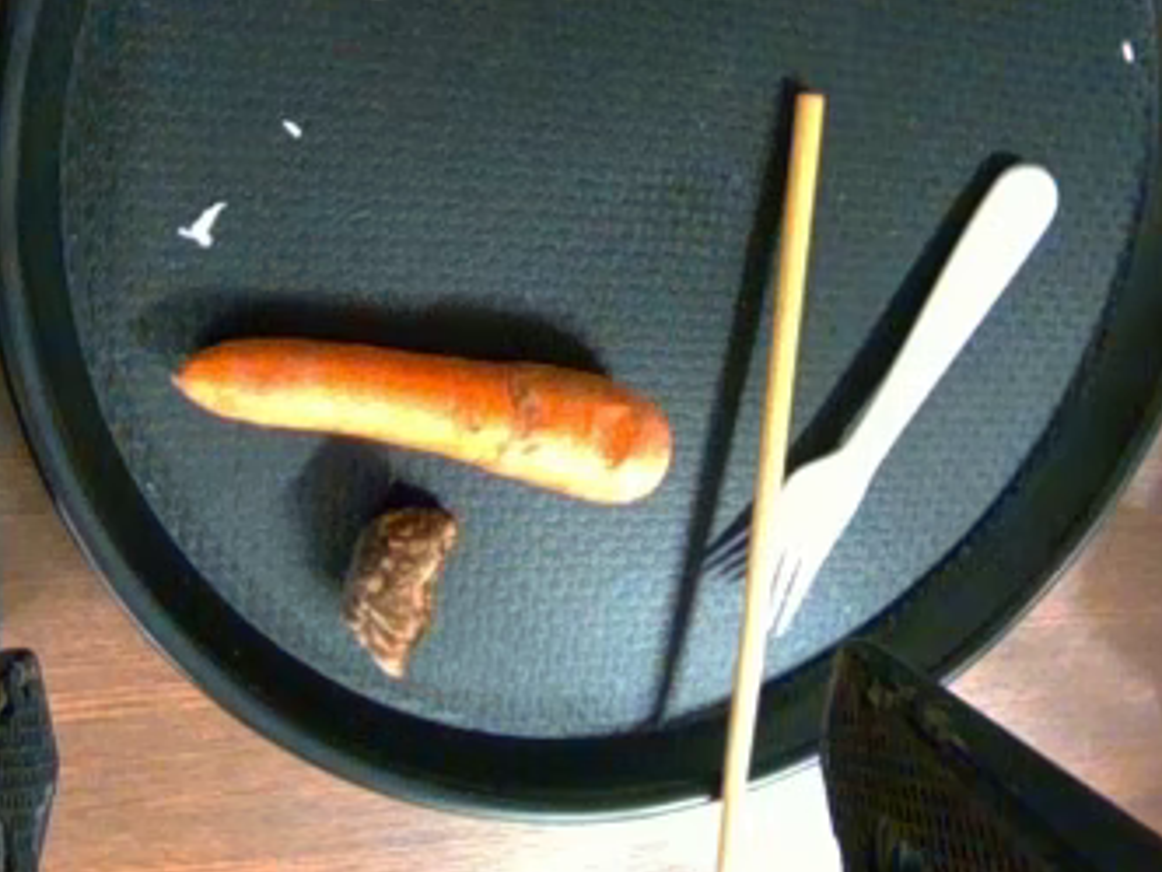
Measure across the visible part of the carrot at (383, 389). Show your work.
Physical span ≈ 12.3 cm
Edge pixels: (207, 350), (671, 455)
Span in the image = sqrt((671 - 207)^2 + (455 - 350)^2) = 476 px
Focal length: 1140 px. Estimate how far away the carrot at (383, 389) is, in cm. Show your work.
Depth = focal length * physical span / span in the image = 1140 * 12.3 / 476 = 29.5 cm
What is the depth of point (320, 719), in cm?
30.9
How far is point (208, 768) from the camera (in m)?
0.32
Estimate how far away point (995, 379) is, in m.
0.36
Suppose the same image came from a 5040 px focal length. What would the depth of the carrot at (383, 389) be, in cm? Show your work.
Depth = focal length * physical span / span in the image = 5040 * 12.3 / 476 = 130.2 cm
